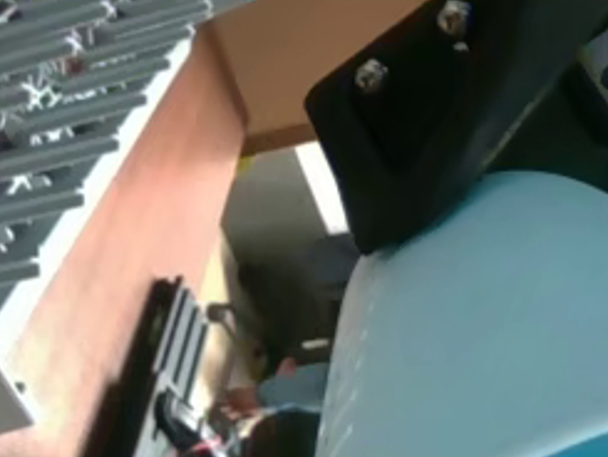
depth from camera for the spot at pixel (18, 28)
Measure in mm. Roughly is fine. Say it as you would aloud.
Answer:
Four hundred forty-two millimetres
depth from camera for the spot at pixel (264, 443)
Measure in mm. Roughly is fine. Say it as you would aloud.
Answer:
Four hundred sixty-two millimetres
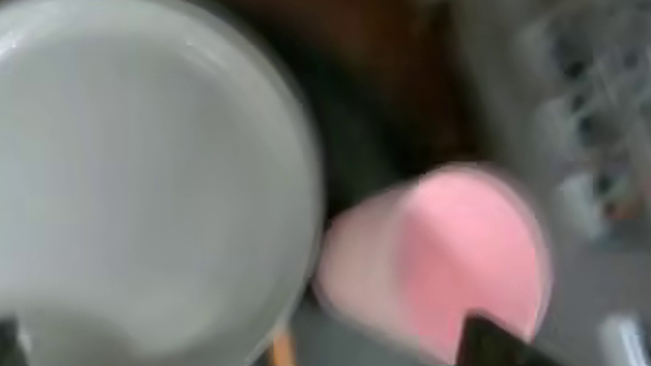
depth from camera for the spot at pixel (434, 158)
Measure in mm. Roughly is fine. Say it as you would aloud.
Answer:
Three hundred thirty-six millimetres
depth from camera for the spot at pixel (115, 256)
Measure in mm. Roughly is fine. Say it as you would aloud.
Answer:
Two hundred sixty millimetres
